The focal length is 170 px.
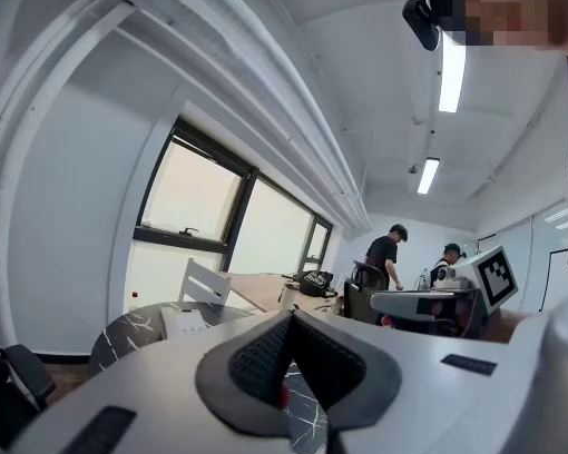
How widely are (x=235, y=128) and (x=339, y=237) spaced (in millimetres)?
2971

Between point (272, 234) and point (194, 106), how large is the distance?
164.7 centimetres

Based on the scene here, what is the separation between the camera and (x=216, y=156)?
53.45 inches

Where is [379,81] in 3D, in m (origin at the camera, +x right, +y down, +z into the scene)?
(1.154, -1.809, 1.507)

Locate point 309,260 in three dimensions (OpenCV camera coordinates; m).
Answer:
(0.471, 0.646, 3.121)

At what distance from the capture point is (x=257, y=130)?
1294 mm

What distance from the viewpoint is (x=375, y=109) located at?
1948mm

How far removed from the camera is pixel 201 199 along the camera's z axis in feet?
4.625

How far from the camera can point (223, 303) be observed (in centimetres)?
88.2

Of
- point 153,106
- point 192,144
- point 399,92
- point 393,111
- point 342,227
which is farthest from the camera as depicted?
point 342,227

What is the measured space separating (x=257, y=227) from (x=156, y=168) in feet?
3.971

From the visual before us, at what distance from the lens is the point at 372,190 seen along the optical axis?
406.7 cm

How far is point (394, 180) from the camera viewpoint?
3506mm

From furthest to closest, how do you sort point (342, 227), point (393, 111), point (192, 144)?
point (342, 227)
point (393, 111)
point (192, 144)

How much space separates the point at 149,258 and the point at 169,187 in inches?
22.56

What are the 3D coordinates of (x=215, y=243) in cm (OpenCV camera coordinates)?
(-64.2, 15.1, 152.1)

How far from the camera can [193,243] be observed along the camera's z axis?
4.416ft

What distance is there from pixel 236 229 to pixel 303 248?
1.540 m

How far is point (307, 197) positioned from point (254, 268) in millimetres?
1152

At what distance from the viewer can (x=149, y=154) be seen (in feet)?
2.471

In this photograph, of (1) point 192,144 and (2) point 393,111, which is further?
(2) point 393,111

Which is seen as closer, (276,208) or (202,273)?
(202,273)

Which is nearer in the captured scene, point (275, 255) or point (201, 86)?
point (201, 86)
